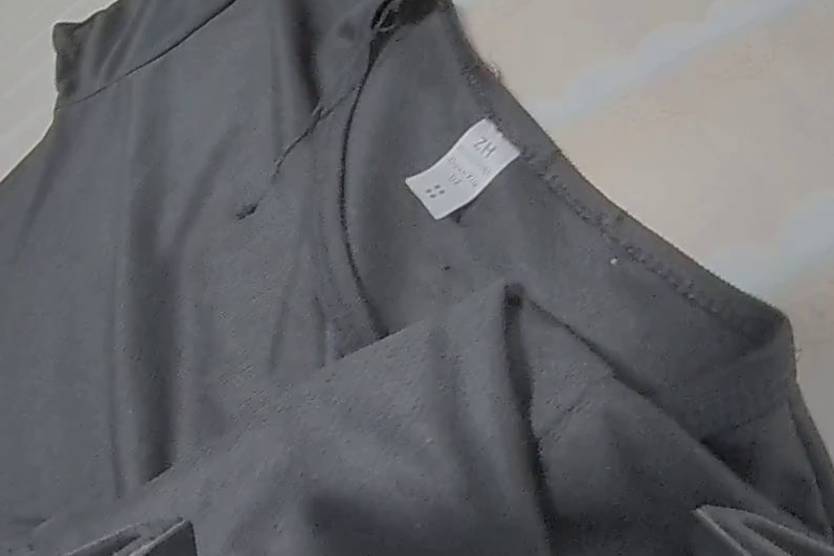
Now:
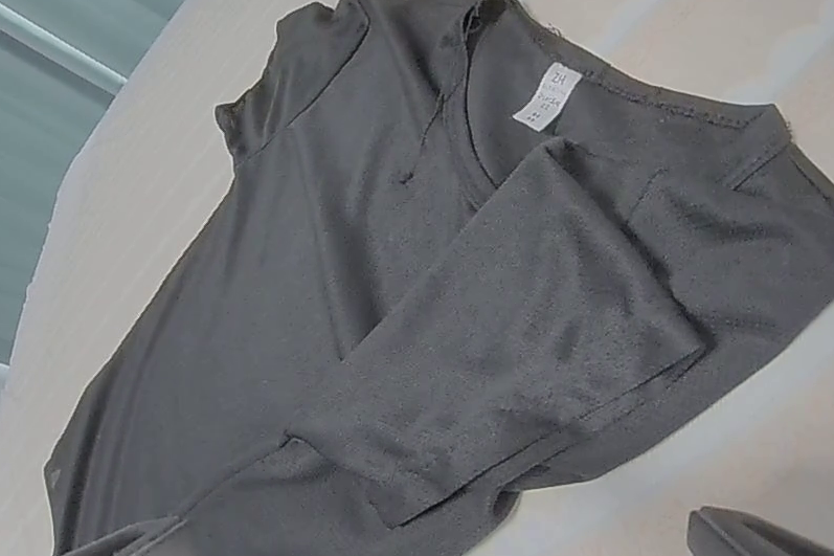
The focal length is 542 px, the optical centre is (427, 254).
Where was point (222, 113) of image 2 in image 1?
[61, 33]
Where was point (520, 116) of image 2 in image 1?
[416, 184]
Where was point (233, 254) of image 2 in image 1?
[27, 230]
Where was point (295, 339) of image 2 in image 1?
[69, 388]
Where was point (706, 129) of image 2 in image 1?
[678, 305]
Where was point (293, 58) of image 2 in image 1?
out of view
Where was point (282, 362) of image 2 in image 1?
[49, 413]
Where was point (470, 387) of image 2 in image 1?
out of view
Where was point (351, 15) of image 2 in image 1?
out of view
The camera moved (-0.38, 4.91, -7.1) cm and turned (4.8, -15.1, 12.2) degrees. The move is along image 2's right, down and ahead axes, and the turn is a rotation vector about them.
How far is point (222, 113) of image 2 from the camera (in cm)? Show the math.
Match in image 1: (61, 33)
Lens distortion: too large to triangulate
Depth by eye ≈ 45.4 cm
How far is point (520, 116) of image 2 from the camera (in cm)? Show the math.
Match in image 1: (416, 184)
Lens distortion: small
With the camera's turn undone = (416, 184) rotated by (-4.8, 15.1, -12.2) degrees = (550, 217)
Parallax in y = 217 - 116 = 101 px
Pixels from centre = 217 - 254 = -37 px
Depth = (focal length × move down - pixels from centre × move ahead) / parallax = (542 × 4.91 - (-37) × (-7.1)) / 101 = (2661.22 - 262.7) / 101 = 2398.52 / 101 = 23.7 cm
